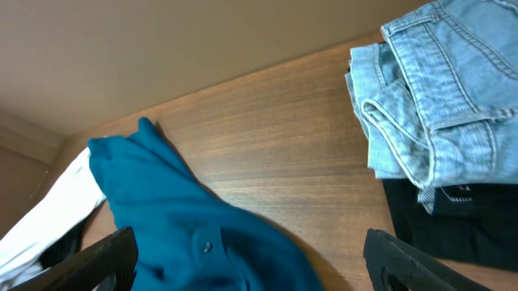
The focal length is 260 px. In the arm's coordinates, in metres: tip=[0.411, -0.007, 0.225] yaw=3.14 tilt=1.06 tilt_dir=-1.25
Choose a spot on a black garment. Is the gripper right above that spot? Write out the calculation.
Black garment: at (468, 234)
Going straight down, the gripper lands at: (369, 282)
Error right in the image ≈ 0.093 m
Error up in the image ≈ 0.033 m
Image right, in the arm's axes = (cos(yaw), sin(yaw)) = (cos(3.14), sin(3.14)) = (-1.000, 0.002)
Image up, in the arm's axes = (-sin(yaw), cos(yaw)) = (-0.002, -1.000)
Move = error right × image right + error up × image up = 0.093 × (-1.000, 0.002) + 0.033 × (-0.002, -1.000) = (-0.093, -0.033) m
Target = tip + move = (0.411, -0.007) + (-0.093, -0.033) = (0.318, -0.040) m
Length of the move = √((-0.093)² + (-0.033)²) = 0.099 m
Lined up (within 0.02 m)? 0.099 ≥ 0.02, so no
